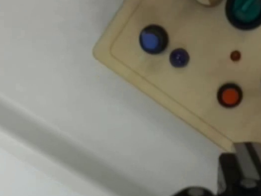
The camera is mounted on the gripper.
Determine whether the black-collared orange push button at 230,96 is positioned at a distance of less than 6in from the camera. No.
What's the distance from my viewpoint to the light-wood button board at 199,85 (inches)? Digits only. 7.9
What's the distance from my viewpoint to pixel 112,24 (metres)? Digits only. 0.203
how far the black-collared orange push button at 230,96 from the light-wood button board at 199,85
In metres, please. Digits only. 0.018
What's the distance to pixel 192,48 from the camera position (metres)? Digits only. 0.197
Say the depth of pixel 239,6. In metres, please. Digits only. 0.181
